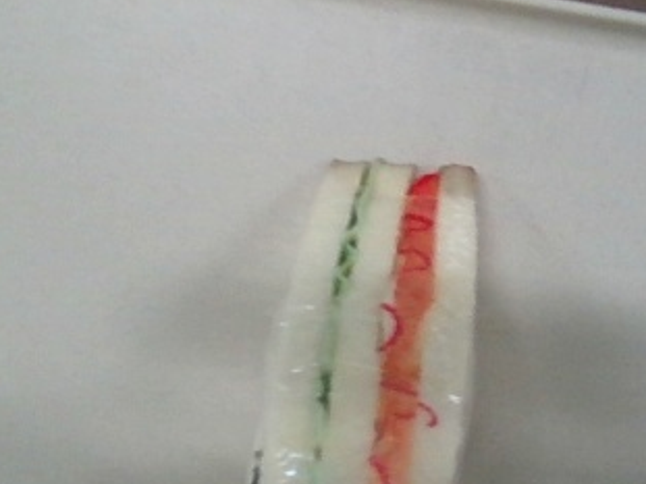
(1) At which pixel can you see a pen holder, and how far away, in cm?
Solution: no pen holder in this image
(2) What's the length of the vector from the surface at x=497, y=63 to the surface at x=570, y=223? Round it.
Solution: 5 cm
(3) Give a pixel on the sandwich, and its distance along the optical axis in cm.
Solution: x=368, y=424, 20 cm
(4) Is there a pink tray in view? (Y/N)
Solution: N
